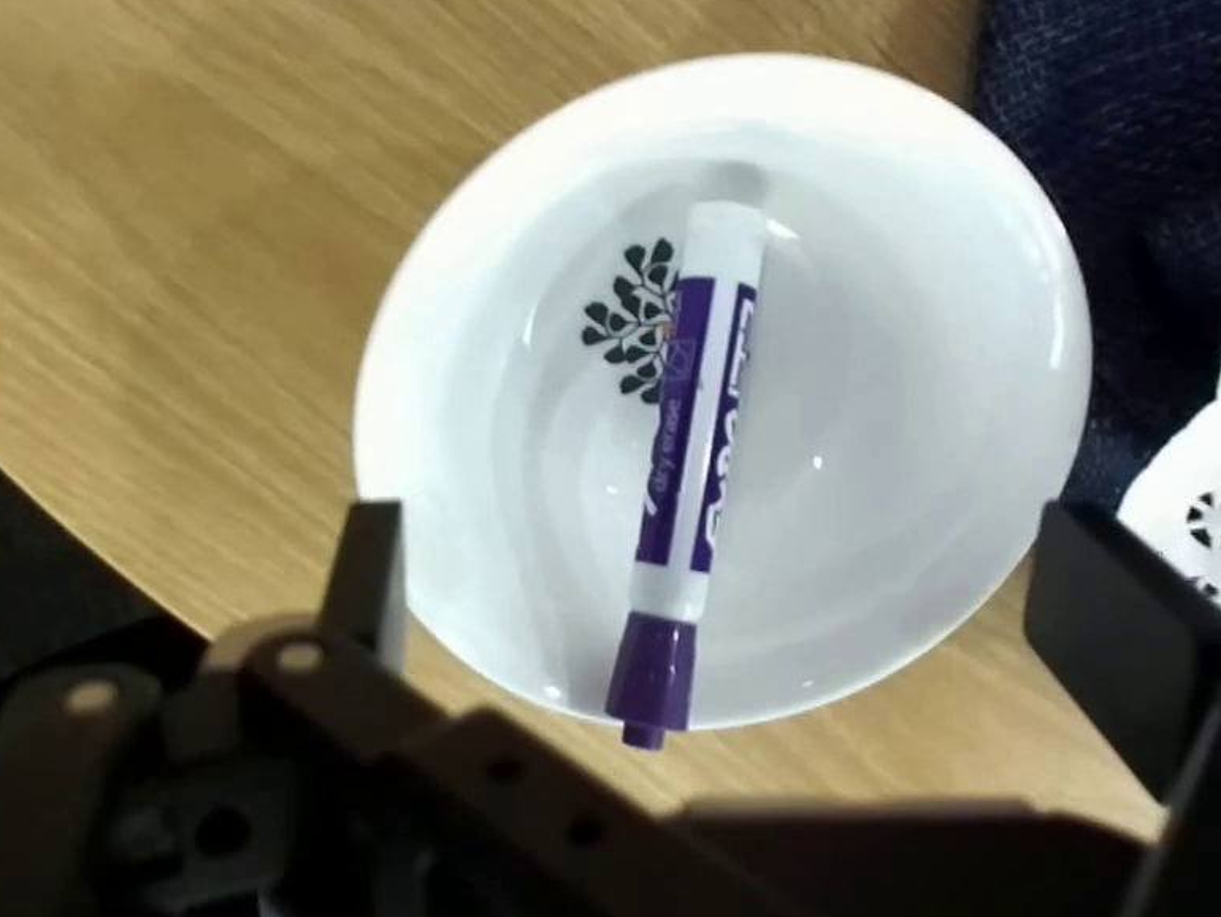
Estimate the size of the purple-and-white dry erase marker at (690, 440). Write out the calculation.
Physical size ≈ 11.4 cm
Opposite edges: (641, 748), (730, 199)
Apparent size = √((730 - 641)² + (748 - 199)²) = 556 px
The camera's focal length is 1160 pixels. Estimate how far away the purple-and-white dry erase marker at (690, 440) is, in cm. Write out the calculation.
Distance from the camera = focal length × physical size / apparent size = 1160 × 11.4 / 556 = 23.8 cm
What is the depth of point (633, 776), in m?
0.32
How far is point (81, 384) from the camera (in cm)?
27.9
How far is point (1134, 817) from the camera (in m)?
0.33
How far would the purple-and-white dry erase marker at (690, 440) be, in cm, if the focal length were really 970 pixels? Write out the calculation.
Distance from the camera = focal length × physical size / apparent size = 970 × 11.4 / 556 = 19.9 cm
